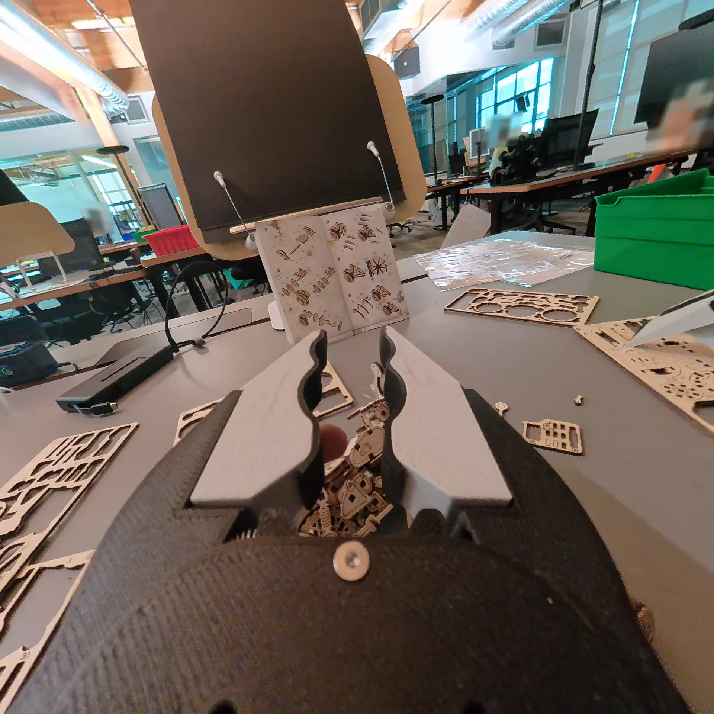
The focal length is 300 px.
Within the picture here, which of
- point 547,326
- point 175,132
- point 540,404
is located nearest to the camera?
point 540,404

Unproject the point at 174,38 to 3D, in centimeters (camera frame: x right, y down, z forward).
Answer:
(-23.6, -41.1, 38.7)

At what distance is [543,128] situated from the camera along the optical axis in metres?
2.395

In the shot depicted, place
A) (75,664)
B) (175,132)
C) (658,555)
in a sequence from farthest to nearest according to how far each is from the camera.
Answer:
(175,132) > (658,555) > (75,664)

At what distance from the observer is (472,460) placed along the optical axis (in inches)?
2.82

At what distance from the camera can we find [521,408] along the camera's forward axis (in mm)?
241

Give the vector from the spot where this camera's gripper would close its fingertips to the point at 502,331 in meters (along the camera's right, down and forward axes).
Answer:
(0.169, -0.015, 0.196)

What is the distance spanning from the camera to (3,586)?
0.597 feet

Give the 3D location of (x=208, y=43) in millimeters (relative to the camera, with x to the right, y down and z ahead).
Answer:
(-195, -413, 394)

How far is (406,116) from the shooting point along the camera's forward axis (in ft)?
1.462

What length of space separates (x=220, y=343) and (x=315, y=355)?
414mm

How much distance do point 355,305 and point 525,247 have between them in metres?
0.440

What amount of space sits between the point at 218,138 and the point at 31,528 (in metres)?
0.447

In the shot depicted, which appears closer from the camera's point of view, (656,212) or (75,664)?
(75,664)

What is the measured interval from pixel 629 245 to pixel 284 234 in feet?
1.491

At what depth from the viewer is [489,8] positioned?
477.7 centimetres

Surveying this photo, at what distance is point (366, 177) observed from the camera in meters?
0.422

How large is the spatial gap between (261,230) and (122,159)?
22.046 feet

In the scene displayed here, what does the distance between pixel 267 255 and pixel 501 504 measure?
0.368m

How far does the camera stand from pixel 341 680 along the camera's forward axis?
0.127 feet

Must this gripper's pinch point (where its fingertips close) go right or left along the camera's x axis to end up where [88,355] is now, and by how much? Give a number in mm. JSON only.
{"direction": "left", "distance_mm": 480}

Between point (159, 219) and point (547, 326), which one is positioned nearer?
point (547, 326)

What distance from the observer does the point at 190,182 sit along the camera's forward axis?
0.381m

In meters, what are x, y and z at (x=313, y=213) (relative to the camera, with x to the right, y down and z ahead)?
(-0.059, -0.195, 0.407)

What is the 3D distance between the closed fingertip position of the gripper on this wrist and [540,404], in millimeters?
180

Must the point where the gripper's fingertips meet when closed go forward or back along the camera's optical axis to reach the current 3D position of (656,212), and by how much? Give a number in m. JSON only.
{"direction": "forward", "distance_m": 0.205}

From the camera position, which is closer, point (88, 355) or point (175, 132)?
point (175, 132)
